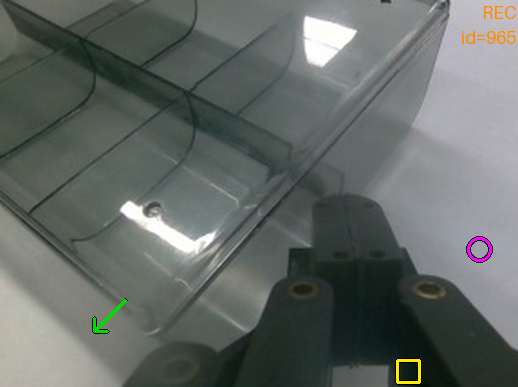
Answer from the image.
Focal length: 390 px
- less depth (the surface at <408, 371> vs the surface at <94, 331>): the surface at <408, 371>
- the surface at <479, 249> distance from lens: 122 mm
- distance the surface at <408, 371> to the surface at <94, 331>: 90 mm
